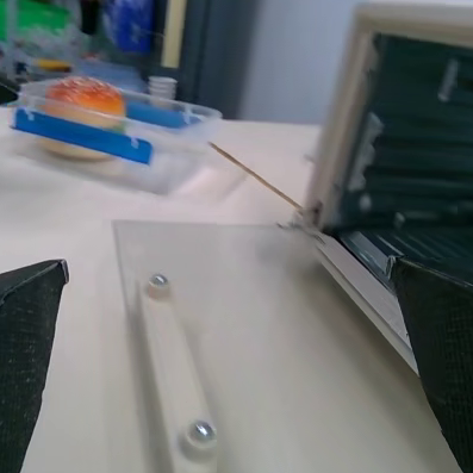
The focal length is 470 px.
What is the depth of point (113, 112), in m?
0.482
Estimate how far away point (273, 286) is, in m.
0.328
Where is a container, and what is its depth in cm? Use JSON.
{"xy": [157, 145], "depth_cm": 43.8}
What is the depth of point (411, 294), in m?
0.092
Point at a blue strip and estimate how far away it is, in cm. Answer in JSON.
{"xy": [91, 137], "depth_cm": 42.1}
